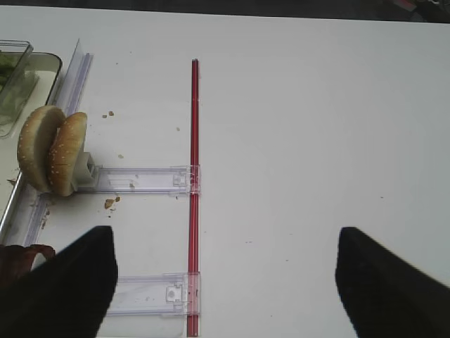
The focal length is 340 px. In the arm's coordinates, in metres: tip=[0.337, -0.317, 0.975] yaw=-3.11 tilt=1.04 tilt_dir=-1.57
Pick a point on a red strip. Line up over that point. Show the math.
Red strip: pixel (193, 320)
Going straight down, the gripper lands: below the image
Gap right in the image ≈ -0.018 m
Gap up in the image ≈ 0.031 m
Image right, in the arm's axes = (cos(yaw), sin(yaw)) = (cos(-3.11), sin(-3.11)) = (-1.000, -0.032)
Image up, in the arm's axes = (-sin(yaw), cos(yaw)) = (0.032, -1.000)
Move = gap right × image right + gap up × image up = -0.018 × (-1.000, -0.032) + 0.031 × (0.032, -1.000) = (0.019, -0.030) m
Target = tip + move = (0.337, -0.317) + (0.019, -0.030) = (0.356, -0.347) m
Distance to move = √(0.019² + (-0.030)²) = 0.036 m
Lined up before the move (within 0.02 m)? 0.036 ≥ 0.02, so no
